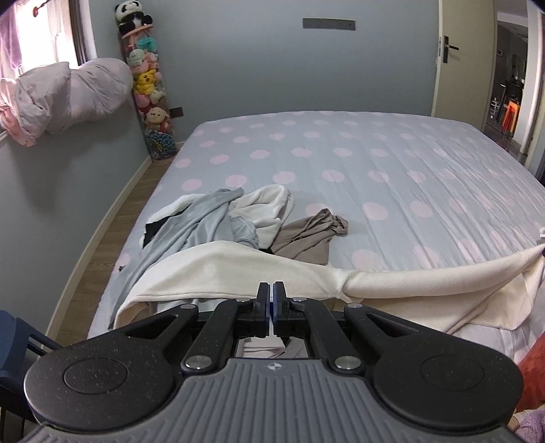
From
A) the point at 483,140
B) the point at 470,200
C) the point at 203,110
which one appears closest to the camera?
the point at 470,200

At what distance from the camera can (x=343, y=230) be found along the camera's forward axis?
0.571m

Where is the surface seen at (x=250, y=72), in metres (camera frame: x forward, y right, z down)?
(1.714, -0.174, -1.223)

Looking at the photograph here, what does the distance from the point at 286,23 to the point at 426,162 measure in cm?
151.8

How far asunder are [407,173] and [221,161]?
2.151 ft

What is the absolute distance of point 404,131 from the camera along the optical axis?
3.377ft

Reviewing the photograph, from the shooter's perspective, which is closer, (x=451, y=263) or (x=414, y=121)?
(x=451, y=263)

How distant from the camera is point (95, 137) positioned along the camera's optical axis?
124.8 centimetres

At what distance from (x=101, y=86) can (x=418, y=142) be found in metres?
1.745

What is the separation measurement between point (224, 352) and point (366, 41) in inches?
87.11

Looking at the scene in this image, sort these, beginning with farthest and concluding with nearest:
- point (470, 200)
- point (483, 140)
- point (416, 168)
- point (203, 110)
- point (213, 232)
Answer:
point (203, 110) → point (483, 140) → point (416, 168) → point (470, 200) → point (213, 232)

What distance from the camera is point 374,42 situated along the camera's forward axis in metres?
1.496

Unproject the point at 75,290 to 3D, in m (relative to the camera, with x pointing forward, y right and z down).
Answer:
(1.073, -1.099, 0.344)

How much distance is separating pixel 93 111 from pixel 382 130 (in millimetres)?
1545

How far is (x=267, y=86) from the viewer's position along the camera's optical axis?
179.3cm

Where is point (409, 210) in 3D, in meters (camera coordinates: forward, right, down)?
(0.623, 0.374, -0.051)

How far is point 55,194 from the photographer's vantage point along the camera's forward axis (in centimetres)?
95.6

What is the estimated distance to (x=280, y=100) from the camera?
186.9 cm

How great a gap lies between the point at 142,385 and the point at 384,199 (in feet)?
2.348

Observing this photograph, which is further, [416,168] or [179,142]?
[179,142]

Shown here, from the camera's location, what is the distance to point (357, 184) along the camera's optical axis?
0.723m

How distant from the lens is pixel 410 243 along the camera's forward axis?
0.539m
